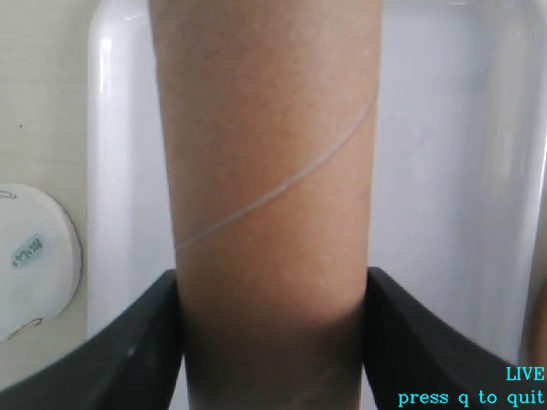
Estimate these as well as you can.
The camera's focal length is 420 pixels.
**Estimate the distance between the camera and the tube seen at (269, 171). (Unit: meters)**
0.080 metres

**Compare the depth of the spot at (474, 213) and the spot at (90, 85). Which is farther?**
the spot at (90, 85)

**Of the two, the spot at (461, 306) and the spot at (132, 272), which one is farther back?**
the spot at (132, 272)

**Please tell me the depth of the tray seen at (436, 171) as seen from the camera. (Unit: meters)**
0.170 metres

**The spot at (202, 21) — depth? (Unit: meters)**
0.075 metres

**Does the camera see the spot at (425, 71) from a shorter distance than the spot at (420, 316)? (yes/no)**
no

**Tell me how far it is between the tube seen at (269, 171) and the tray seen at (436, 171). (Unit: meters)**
0.112 metres

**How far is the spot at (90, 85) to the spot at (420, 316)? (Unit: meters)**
0.187 metres

